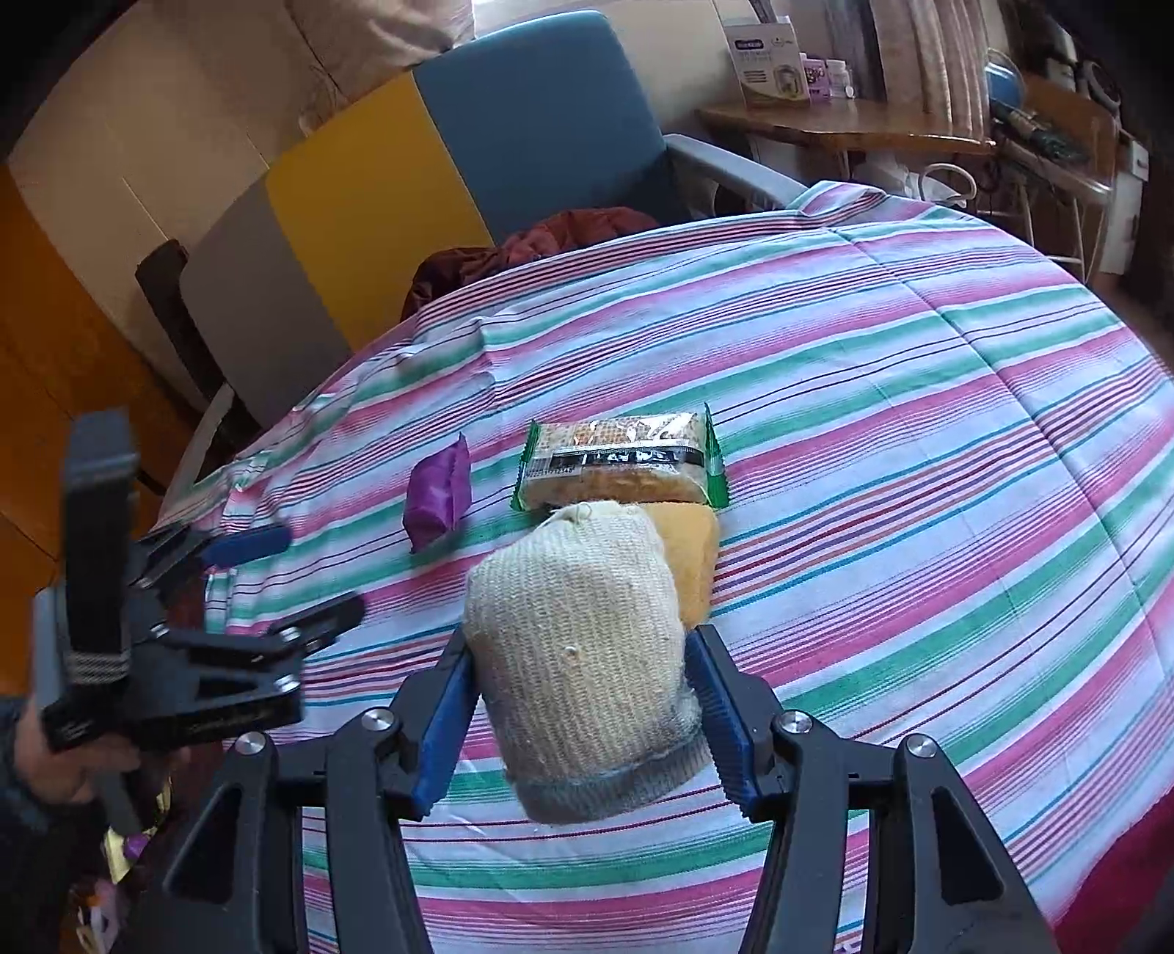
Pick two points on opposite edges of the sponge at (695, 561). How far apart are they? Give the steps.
Physical size ~ 4.5 cm
Edges: (675, 502), (711, 606)
Apparent size = sqrt((711 - 675)**2 + (606 - 502)**2) = 110 px
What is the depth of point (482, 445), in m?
0.292
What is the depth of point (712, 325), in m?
0.282
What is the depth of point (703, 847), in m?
0.131
